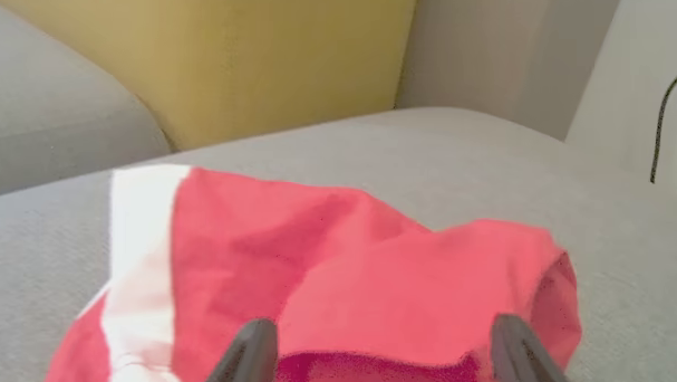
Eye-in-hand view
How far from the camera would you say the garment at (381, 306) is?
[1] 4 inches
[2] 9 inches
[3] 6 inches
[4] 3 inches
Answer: 3
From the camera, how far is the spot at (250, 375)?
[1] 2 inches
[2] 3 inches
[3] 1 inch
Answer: 2
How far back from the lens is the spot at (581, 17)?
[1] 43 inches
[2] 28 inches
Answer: 2
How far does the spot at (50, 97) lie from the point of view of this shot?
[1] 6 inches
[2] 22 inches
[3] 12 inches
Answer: 2
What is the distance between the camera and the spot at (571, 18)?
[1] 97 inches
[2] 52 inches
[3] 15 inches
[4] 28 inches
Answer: 4
